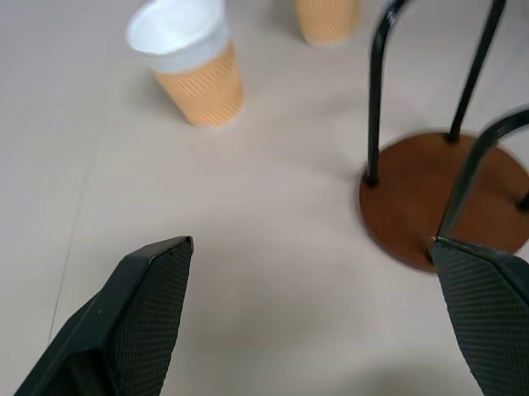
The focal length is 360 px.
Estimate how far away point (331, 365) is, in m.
0.198
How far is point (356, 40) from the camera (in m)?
0.328
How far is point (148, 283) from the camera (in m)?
0.072
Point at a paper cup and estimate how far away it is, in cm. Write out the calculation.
Pixel: (180, 36)
Opposite edges: (153, 71), (234, 53)
Apparent size = √((234 − 153)² + (71 − 53)²) = 83 px
Actual size ≈ 6.2 cm
Distance from the camera = focal length × actual size / apparent size = 360 × 6.2 / 83 = 26.9 cm
